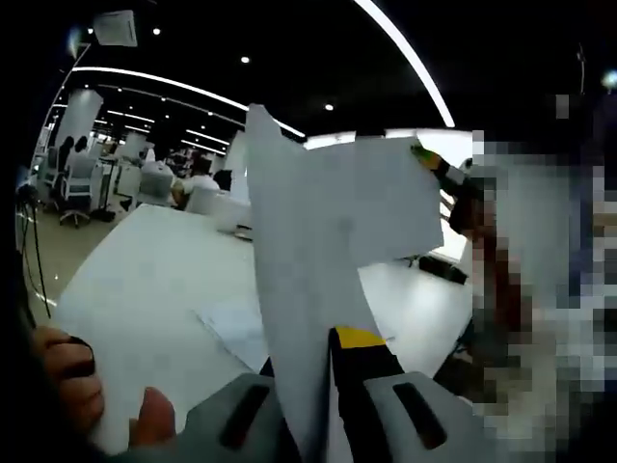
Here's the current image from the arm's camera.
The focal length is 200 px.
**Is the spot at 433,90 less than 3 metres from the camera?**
yes

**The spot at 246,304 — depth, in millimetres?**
353 millimetres

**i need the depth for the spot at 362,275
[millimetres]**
861 millimetres

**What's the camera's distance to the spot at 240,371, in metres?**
0.19 metres

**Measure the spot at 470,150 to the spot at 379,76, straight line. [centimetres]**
167 centimetres

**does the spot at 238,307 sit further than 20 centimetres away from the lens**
yes

